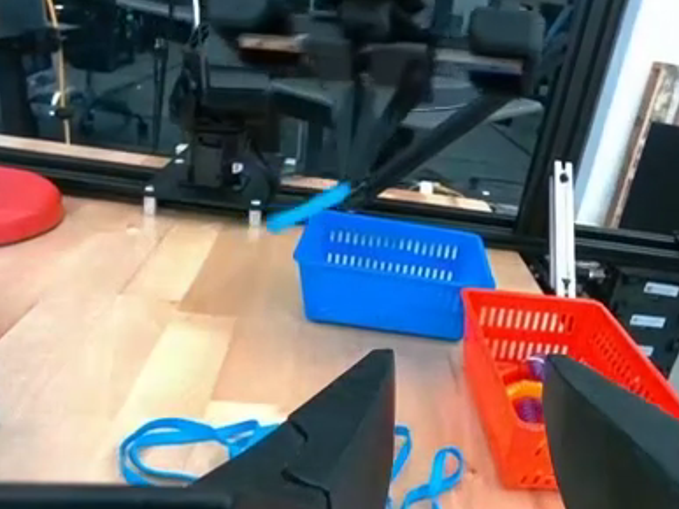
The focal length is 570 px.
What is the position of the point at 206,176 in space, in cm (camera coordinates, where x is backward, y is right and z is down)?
(-62.7, -13.8, -8.2)

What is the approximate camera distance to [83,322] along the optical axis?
1.393 feet

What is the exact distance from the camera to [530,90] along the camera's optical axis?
0.320 metres

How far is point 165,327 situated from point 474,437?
233 mm

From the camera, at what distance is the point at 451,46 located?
322 mm

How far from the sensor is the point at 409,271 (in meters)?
0.523

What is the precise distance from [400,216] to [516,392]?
31.8 cm

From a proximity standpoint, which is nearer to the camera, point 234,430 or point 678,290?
point 234,430

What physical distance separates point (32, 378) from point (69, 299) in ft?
0.315

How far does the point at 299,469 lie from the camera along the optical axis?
63 mm

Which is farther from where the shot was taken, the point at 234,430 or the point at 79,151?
the point at 79,151

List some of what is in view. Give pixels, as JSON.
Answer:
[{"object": "blue strip", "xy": [314, 207]}]

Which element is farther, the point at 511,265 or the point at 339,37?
the point at 511,265

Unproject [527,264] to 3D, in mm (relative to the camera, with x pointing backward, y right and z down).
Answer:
(-629, 215, 11)

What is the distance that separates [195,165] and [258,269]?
0.526ft

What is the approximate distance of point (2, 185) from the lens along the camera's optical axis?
1.840 feet

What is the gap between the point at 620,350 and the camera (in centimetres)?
36.9

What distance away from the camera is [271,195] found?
0.637 meters
